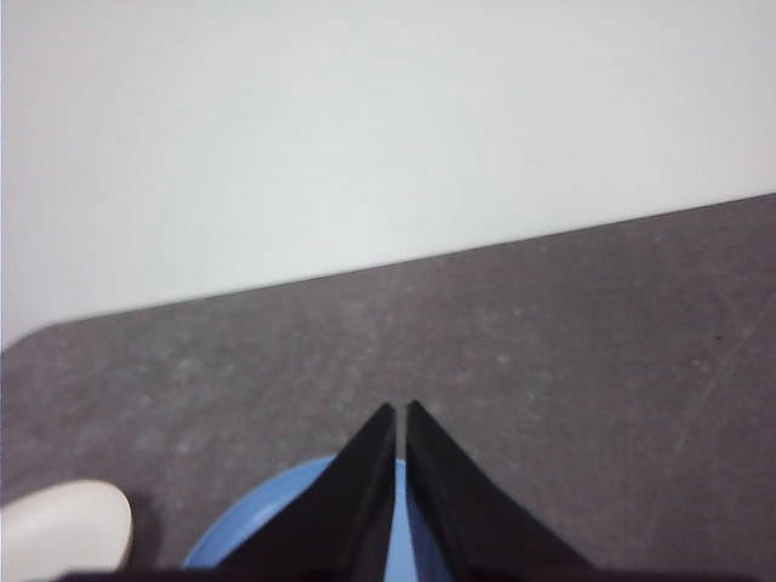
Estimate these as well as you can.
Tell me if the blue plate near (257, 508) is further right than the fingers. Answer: No
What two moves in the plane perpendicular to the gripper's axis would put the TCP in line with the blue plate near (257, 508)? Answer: Left 10.9 cm, down 24.0 cm
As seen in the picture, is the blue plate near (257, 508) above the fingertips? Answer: No
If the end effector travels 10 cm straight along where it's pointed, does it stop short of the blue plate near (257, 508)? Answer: Yes
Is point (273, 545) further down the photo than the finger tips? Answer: Yes
